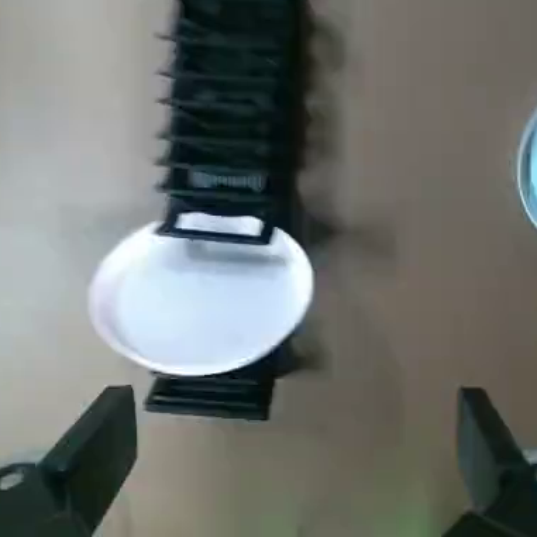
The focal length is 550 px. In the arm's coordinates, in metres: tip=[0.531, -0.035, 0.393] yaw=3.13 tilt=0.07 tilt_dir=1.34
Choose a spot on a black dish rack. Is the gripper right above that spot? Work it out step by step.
Black dish rack: at (233, 136)
Going straight down, the gripper lands at: (329, 181)
Offset right in the image ≈ -0.089 m
Offset up in the image ≈ 0.048 m
Image right, in the arm's axes = (cos(yaw), sin(yaw)) = (cos(3.13), sin(3.13)) = (-1.000, 0.012)
Image up, in the arm's axes = (-sin(yaw), cos(yaw)) = (-0.012, -1.000)
Move = offset right × image right + offset up × image up = -0.089 × (-1.000, 0.012) + 0.048 × (-0.012, -1.000) = (0.088, -0.049) m
Target = tip + move = (0.531, -0.035) + (0.088, -0.049) = (0.619, -0.084) m
Length of the move = √(0.088² + (-0.049)²) = 0.101 m
Lined up (within 0.02 m)? 0.101 ≥ 0.02, so no
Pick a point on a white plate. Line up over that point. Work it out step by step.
White plate: at (185, 307)
Going straight down, the gripper lands at: (329, 181)
Offset right in the image ≈ -0.124 m
Offset up in the image ≈ -0.095 m
Image right, in the arm's axes = (cos(yaw), sin(yaw)) = (cos(3.13), sin(3.13)) = (-1.000, 0.012)
Image up, in the arm's axes = (-sin(yaw), cos(yaw)) = (-0.012, -1.000)
Move = offset right × image right + offset up × image up = -0.124 × (-1.000, 0.012) + (-0.095) × (-0.012, -1.000) = (0.125, 0.094) m
Target = tip + move = (0.531, -0.035) + (0.125, 0.094) = (0.656, 0.059) m
Length of the move = √(0.125² + 0.094²) = 0.156 m
Lined up to begin with (within 0.02 m)? 0.156 ≥ 0.02, so no
